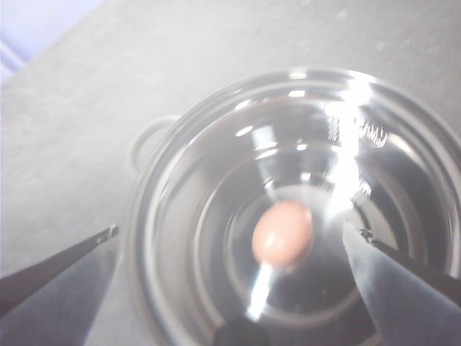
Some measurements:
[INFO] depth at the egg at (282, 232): 255 millimeters
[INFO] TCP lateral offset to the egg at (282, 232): 37 millimeters to the right
